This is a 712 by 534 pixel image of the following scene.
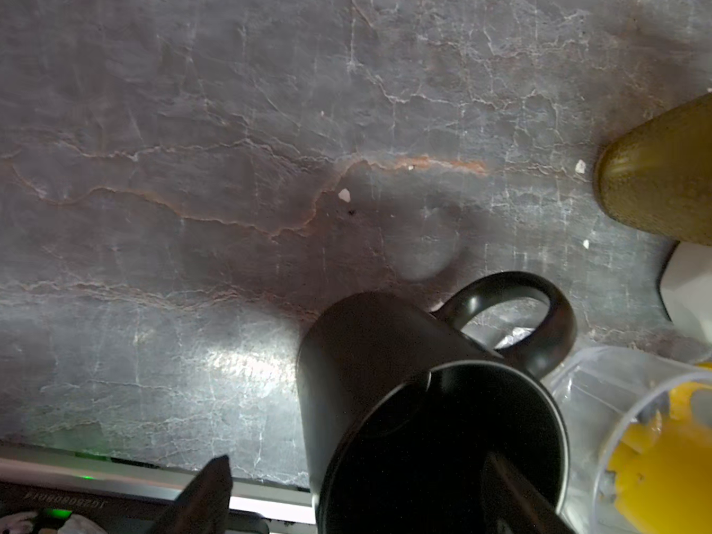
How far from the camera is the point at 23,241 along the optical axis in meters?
0.155

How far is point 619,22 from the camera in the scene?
20.7cm

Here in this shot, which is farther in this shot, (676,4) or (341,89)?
(676,4)

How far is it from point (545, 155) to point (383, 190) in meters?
0.100

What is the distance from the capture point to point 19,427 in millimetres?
163

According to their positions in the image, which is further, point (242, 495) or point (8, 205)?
point (242, 495)

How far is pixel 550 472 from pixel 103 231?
0.657ft

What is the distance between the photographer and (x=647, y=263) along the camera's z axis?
0.232 metres

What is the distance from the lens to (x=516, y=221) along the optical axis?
0.207m

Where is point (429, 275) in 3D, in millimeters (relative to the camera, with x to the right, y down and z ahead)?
(41, 5, 199)

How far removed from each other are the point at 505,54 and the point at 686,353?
0.757ft

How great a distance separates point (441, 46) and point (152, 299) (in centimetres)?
18.6

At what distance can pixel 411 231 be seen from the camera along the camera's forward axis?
19.4 centimetres

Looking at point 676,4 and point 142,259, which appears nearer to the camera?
point 142,259

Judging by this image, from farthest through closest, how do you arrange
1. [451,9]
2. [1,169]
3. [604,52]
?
[604,52], [451,9], [1,169]

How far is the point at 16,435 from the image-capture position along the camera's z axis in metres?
0.163

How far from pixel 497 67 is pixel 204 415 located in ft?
0.756

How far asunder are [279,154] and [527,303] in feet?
0.533

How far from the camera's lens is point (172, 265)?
0.556ft

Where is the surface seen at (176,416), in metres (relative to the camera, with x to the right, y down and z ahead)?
(-0.090, 0.070, 0.178)

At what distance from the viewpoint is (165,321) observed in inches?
6.75

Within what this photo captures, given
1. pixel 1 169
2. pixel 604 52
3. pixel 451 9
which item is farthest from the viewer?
pixel 604 52

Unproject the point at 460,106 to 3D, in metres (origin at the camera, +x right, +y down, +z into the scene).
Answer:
(0.056, -0.080, 0.192)
